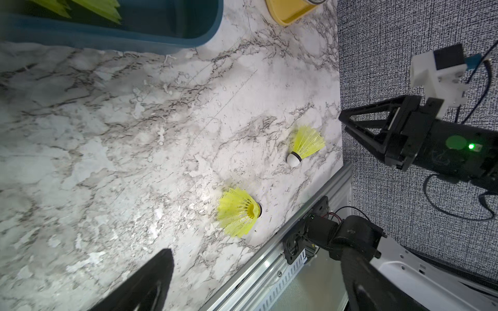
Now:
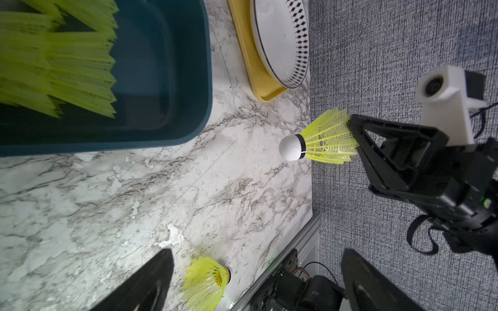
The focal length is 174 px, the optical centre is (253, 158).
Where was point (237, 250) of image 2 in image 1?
[267, 190]
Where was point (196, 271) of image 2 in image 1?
[228, 204]
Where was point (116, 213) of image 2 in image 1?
[144, 137]
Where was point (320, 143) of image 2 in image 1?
moved
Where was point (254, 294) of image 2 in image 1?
[286, 233]
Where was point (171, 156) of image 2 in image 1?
[189, 83]
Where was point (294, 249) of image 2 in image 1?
[324, 196]
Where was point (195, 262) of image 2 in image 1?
[226, 195]
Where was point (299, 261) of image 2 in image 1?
[330, 207]
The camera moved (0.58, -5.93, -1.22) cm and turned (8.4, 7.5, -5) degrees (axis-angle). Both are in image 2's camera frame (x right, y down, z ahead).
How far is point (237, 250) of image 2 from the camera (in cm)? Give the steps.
Same point in image 1: (267, 190)
Lens distortion: small, but non-square pixels can throw off triangulation
Depth by eye ≈ 32.6 cm
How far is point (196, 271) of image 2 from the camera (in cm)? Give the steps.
Same point in image 1: (228, 204)
Lens distortion: small, but non-square pixels can throw off triangulation
Depth by eye ≈ 25.6 cm
